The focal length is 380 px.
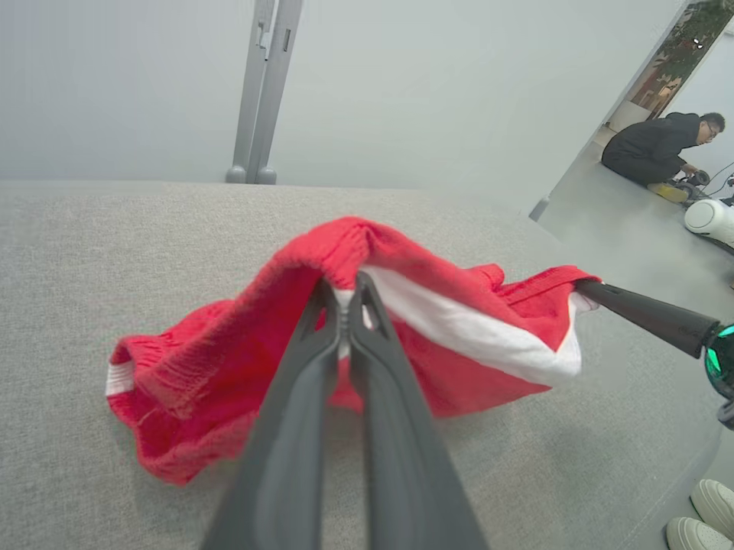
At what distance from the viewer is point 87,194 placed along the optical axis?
341 mm

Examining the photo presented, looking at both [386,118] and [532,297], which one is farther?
[386,118]

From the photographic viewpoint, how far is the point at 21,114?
48.4 centimetres

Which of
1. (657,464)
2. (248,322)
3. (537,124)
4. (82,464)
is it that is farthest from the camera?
(537,124)

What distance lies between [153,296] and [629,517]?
0.426 metres

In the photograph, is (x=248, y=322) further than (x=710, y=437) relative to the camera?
No

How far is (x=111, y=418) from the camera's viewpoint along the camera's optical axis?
0.204 m

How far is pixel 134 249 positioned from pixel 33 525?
206mm

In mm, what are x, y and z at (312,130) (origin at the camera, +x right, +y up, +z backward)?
(-113, 301, -755)

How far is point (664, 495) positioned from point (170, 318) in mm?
457

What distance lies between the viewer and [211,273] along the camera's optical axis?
310 mm

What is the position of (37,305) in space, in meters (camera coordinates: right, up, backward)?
(-0.226, -0.021, -0.232)

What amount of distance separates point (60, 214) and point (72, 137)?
1.148 feet

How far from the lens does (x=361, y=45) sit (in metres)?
0.686

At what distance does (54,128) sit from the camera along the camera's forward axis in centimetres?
51.9

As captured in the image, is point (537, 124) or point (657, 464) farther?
point (537, 124)

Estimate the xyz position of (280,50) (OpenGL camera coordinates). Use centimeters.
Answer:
(-15.0, 39.4, -62.1)

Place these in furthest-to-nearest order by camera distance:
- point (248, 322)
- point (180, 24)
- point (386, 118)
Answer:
point (386, 118) > point (180, 24) > point (248, 322)

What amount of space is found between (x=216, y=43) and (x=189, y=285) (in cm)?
47.9

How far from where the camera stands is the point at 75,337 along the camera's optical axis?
22.6 cm

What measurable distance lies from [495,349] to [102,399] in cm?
22.1

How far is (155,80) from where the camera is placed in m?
0.550

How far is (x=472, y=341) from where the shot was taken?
151 mm
